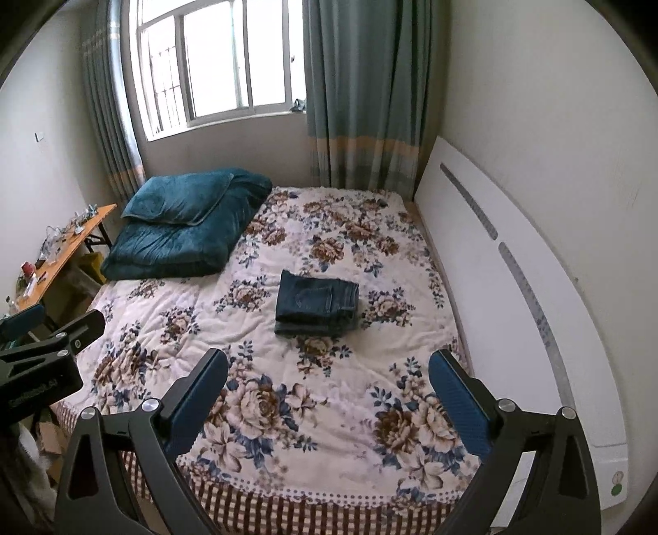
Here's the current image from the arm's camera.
Query: Which is nearer to us in this shot, the point at (235, 381) or the point at (337, 108)?
A) the point at (235, 381)
B) the point at (337, 108)
Result: A
Query: which one closer to camera, the point at (128, 194) or the point at (386, 421)?
A) the point at (386, 421)
B) the point at (128, 194)
Result: A
Query: From where the camera stands, is the point at (422, 235) or the point at (160, 144) closer?
A) the point at (160, 144)
B) the point at (422, 235)
Result: B
